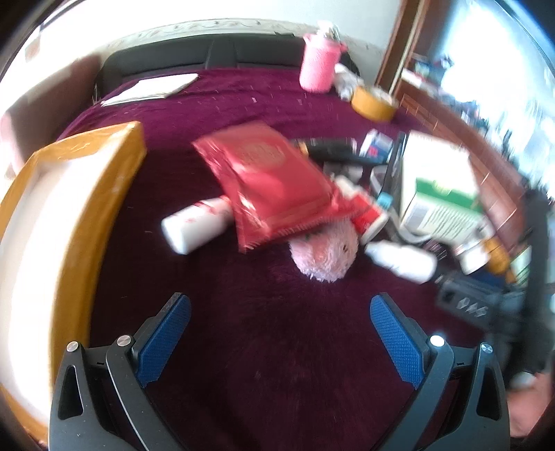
Would panning the wrist camera slightly right bring the small white bottle located at (413, 263) nearer the image centre?
yes
If a push sent the small white bottle located at (413, 263) sliding toward the pink plush located at (324, 254), which direction would it head from the camera's viewpoint, right or left?
left
